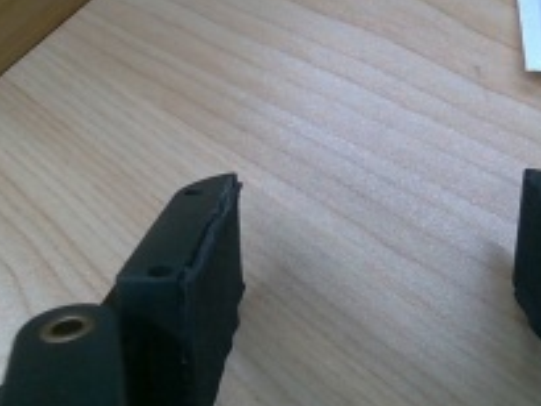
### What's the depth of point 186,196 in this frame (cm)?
8.8 cm.

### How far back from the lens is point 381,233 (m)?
0.113 m.

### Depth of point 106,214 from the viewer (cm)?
12.4 cm.

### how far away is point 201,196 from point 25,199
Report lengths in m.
0.059 m.

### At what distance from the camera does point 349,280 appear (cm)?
11.0 cm.

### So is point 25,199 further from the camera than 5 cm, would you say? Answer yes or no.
Yes.

